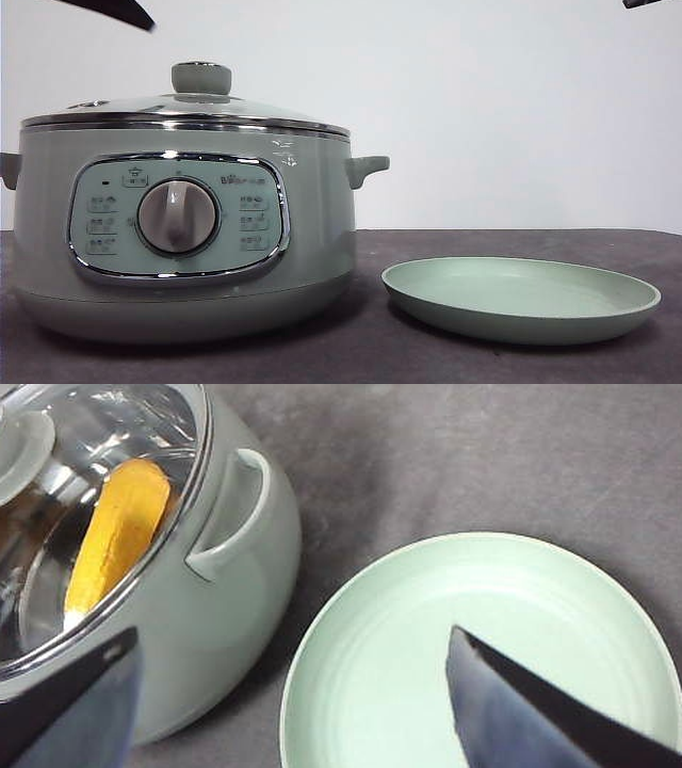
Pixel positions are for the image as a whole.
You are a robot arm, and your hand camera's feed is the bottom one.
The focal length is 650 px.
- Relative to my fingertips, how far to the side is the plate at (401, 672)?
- Right 6.1 cm
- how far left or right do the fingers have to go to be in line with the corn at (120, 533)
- Left 11.5 cm
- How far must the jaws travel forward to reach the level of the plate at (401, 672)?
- 20.1 cm
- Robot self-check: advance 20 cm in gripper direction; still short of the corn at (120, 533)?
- Yes
